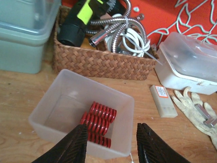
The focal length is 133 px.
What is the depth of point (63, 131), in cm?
23.7
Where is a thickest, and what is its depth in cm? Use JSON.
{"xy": [95, 123], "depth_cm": 23.8}
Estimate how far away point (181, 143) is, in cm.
32.3
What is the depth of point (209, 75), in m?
0.408
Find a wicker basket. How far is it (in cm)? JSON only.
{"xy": [101, 62], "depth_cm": 30.4}
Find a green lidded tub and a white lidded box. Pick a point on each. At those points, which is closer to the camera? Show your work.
Green lidded tub: pixel (20, 44), depth ≈ 20.9 cm
White lidded box: pixel (190, 64), depth ≈ 36.9 cm
Depths: 20.9 < 36.9
Closer to the camera: green lidded tub
